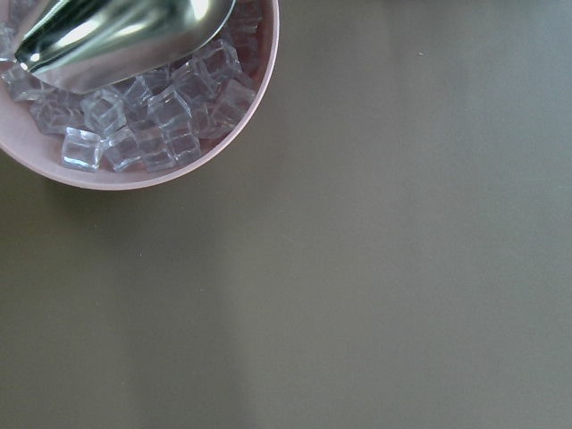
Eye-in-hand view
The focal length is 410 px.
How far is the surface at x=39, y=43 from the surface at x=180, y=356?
About 0.249 meters.

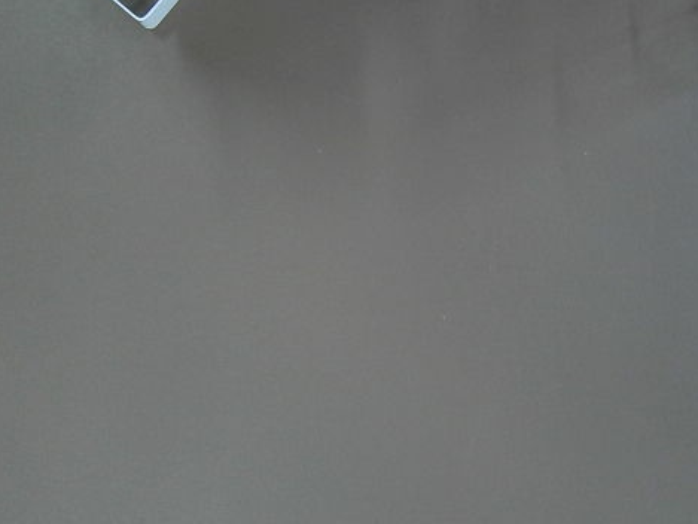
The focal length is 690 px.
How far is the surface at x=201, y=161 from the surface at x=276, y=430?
About 0.167 meters.

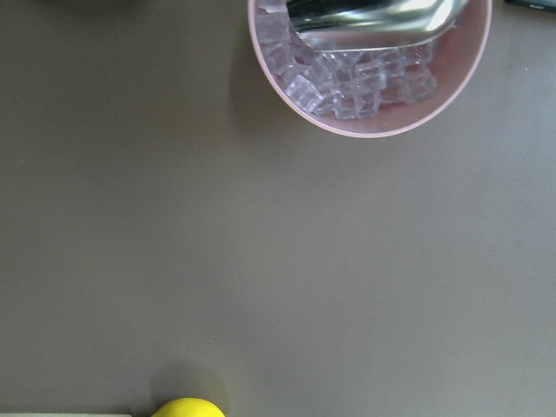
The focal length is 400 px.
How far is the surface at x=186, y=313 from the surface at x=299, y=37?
About 0.302 meters.

